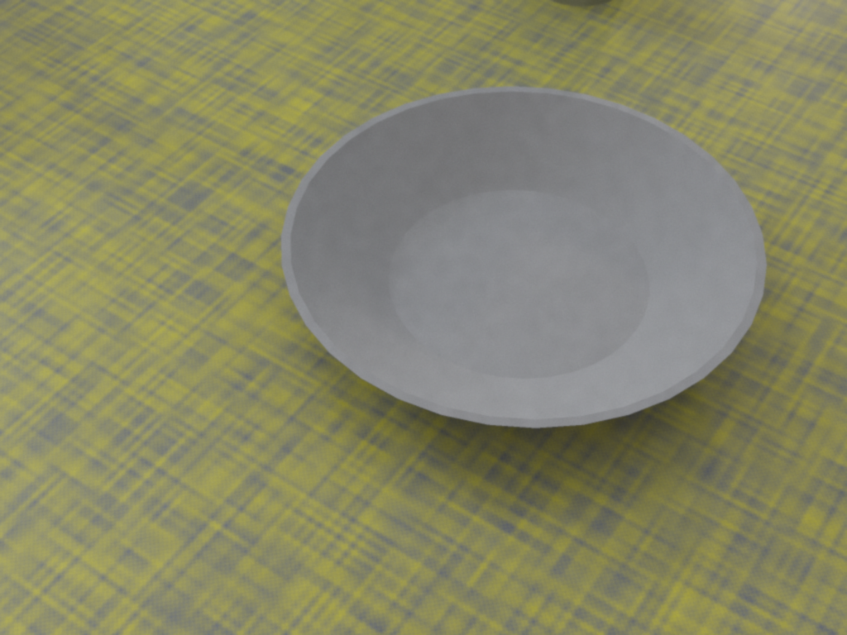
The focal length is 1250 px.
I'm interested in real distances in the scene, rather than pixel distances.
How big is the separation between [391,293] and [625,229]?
0.085 metres

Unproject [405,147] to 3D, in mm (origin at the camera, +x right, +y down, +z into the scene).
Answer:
(-6, -60, 442)

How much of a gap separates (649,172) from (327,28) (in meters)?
0.160

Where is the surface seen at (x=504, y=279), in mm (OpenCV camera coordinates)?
(27, -13, 417)

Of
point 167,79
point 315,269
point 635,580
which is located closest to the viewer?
point 635,580

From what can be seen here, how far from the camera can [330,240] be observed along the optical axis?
0.413 meters

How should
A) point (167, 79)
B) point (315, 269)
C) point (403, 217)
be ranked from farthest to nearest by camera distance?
point (167, 79) > point (403, 217) > point (315, 269)

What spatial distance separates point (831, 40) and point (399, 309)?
9.13 inches

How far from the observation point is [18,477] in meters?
0.369

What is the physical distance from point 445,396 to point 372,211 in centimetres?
9.1

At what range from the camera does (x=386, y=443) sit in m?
0.377

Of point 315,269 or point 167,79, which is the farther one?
point 167,79

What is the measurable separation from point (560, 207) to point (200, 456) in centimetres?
15.5

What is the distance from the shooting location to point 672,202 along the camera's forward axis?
1.403 ft

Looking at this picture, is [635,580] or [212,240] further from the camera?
[212,240]

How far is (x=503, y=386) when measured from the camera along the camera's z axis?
0.382 meters

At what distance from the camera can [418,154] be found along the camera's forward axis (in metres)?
0.443

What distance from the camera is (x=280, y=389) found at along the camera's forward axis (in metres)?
0.391

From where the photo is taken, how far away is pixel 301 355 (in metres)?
0.400

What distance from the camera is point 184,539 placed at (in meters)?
0.354

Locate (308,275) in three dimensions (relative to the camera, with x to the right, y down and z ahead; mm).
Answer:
(-36, -13, 395)

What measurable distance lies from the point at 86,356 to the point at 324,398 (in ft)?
0.258

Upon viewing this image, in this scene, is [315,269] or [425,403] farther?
[315,269]
